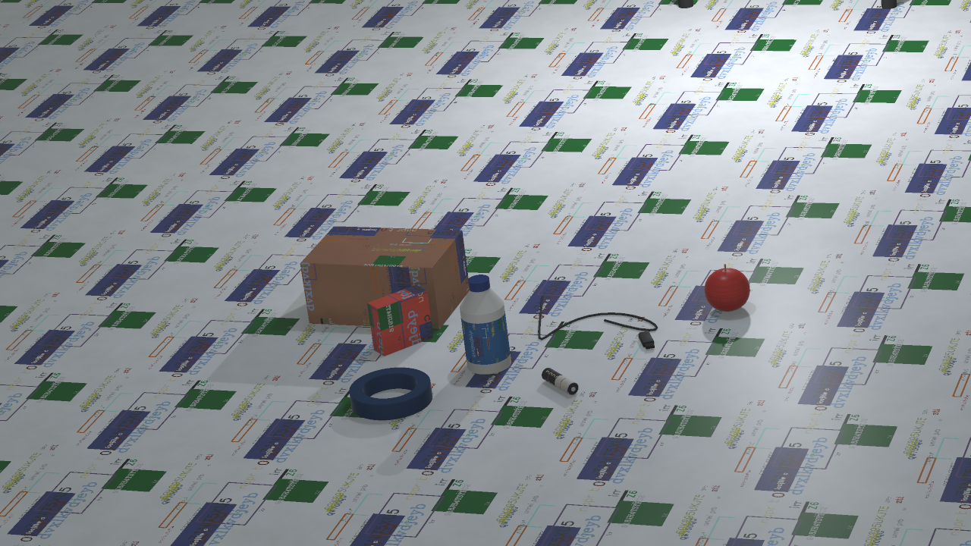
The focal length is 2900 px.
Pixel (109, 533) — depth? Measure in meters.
3.74
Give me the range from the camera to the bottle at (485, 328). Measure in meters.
4.00
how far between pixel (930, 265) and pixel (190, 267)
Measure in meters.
1.14
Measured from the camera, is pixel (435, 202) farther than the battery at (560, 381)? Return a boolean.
True
